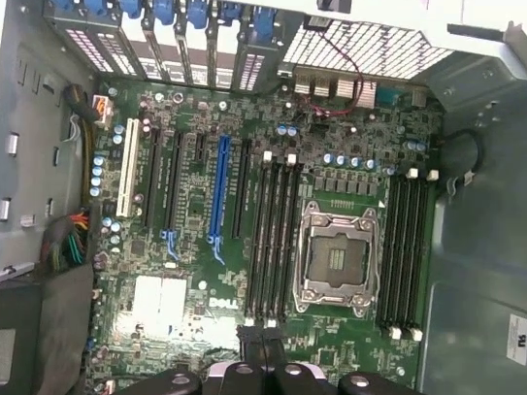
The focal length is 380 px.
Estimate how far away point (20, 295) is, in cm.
21.5
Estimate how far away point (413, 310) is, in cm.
35.7
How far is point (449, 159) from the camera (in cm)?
35.0
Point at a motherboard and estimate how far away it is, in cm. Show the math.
Position in the image: (245, 206)
Opposite edges: (98, 233), (429, 236)
Apparent span = sqrt((429 - 98)^2 + (236 - 233)^2) = 331 px
Physical span ≈ 30.8 cm
Distance = focal length * physical span / apparent span = 380 * 30.8 / 331 = 35.4 cm
